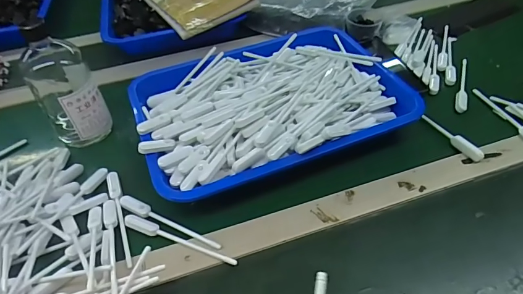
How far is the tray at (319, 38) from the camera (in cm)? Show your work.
Opposite edges: (147, 168), (421, 95)
Real size ≈ 40.4 cm
Size in the image = √((421 - 147)² + (168 - 95)²) = 284 px
Focal length ≈ 380 px
Depth = focal length × real size / size in the image = 380 × 40.4 / 284 = 54.1 cm
